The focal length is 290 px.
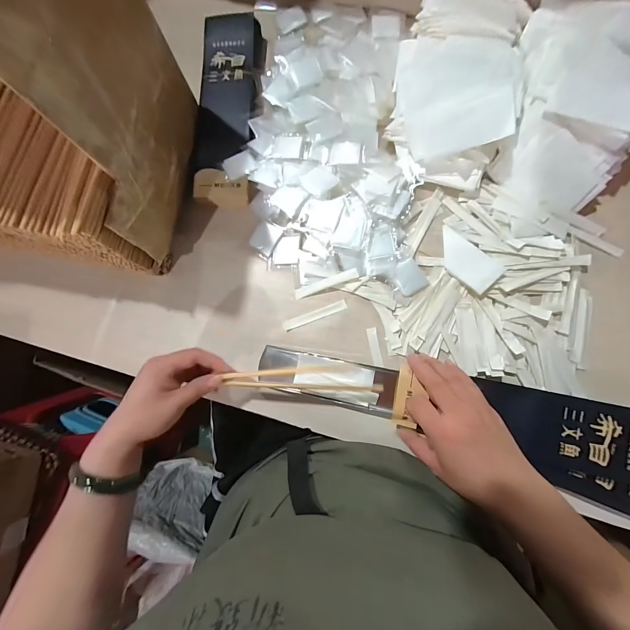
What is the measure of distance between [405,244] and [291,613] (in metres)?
0.376

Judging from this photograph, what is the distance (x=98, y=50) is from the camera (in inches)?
9.77

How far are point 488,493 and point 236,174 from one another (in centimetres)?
45.8

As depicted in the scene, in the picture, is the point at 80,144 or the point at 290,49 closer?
the point at 80,144

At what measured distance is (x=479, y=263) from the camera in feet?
1.202

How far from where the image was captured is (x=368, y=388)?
0.359 meters

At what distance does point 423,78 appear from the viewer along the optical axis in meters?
0.341

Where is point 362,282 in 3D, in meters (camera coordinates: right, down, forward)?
(0.064, -0.044, 0.390)

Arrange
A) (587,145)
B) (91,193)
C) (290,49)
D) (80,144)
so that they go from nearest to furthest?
(80,144) → (91,193) → (587,145) → (290,49)

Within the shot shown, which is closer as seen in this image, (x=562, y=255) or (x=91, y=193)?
(x=91, y=193)

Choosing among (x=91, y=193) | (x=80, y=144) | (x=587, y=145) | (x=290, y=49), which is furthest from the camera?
(x=290, y=49)

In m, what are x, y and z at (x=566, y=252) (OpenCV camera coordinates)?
(0.307, -0.076, 0.354)

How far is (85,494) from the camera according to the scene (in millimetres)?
291

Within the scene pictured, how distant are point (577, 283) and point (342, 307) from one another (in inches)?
11.47

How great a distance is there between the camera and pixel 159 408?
0.305 m

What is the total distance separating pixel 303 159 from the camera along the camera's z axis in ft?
1.253

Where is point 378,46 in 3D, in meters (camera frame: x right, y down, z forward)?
(0.091, -0.381, 0.409)

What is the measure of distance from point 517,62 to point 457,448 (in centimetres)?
42.3

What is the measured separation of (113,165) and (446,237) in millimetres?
390

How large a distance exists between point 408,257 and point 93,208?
36.2 centimetres

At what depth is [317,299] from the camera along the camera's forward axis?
1.312ft

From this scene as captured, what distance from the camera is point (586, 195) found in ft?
1.140

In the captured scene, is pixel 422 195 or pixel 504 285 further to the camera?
pixel 422 195
